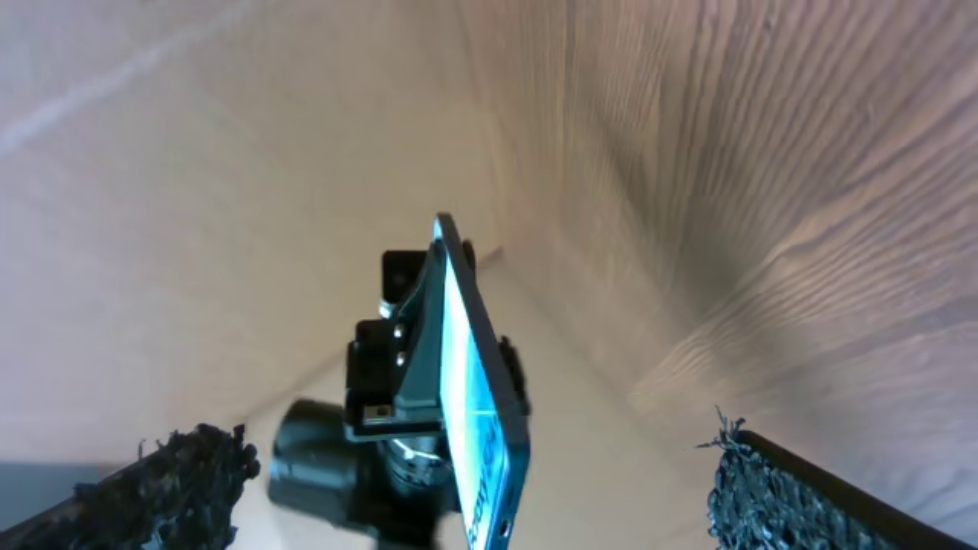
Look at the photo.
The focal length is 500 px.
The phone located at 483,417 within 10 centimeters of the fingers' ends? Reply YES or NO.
YES

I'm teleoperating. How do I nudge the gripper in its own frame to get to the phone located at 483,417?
left: 0.1 centimeters, down: 4.1 centimeters, forward: 5.8 centimeters

